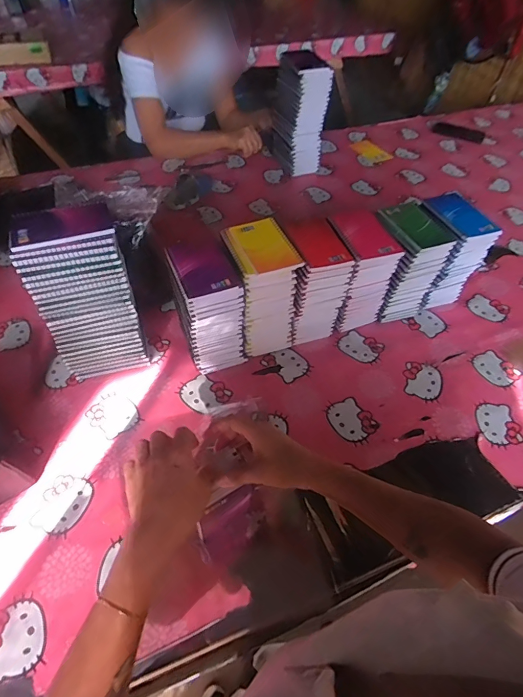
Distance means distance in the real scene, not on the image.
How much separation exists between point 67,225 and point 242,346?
345 millimetres

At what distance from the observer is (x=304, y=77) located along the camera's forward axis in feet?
3.321

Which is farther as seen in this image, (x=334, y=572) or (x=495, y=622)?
(x=334, y=572)

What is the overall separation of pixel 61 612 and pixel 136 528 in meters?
0.261

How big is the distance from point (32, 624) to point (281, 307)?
57.1 centimetres

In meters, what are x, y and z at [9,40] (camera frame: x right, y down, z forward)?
(-1.111, -1.358, 1.773)

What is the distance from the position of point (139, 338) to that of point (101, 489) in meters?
0.251

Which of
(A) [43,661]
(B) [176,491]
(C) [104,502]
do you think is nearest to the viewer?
(B) [176,491]

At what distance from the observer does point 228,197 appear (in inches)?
44.98

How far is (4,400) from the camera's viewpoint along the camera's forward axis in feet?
2.318

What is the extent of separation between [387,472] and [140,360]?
0.471 m

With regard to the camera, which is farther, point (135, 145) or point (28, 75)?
point (28, 75)

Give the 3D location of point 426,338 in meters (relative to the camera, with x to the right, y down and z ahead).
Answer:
(0.345, -0.022, 0.866)

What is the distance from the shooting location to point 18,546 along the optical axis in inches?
22.33

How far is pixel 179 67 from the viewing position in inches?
49.09

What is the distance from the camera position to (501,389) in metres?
0.798

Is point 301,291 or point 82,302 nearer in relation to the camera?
point 82,302

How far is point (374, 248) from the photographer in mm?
703

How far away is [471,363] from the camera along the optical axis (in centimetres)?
83.1

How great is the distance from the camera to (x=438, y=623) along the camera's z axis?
0.254m

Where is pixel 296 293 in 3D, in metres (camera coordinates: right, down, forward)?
(0.060, -0.095, 0.710)

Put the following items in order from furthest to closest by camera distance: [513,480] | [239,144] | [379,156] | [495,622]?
[379,156] > [239,144] > [513,480] > [495,622]

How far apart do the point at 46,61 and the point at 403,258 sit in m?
1.907
